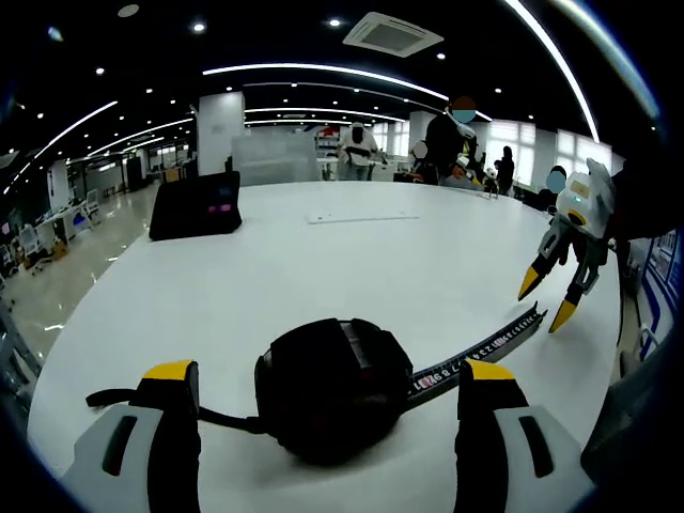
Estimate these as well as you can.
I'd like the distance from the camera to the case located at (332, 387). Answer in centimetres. 7.9 centimetres.
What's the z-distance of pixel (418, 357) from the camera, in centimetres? 18.7 centimetres.
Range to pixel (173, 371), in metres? 0.075 metres.
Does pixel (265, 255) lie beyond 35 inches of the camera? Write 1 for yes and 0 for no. 0
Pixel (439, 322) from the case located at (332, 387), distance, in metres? 0.193 metres.
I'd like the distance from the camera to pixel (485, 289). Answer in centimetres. 28.8 centimetres.
